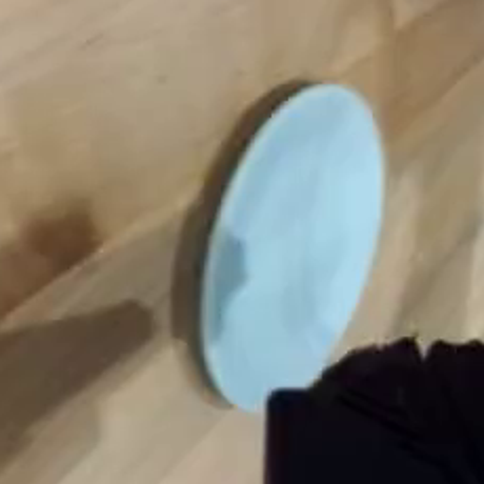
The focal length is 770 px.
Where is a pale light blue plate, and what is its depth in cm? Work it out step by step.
Location: (293, 243)
Edges: (238, 406), (344, 86)
Apparent size = √((344 − 238)² + (406 − 86)²) = 337 px
Actual size ≈ 11.2 cm
Depth = focal length × actual size / apparent size = 770 × 11.2 / 337 = 25.6 cm
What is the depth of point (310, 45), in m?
0.247
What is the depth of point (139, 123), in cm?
19.1
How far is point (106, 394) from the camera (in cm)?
20.9
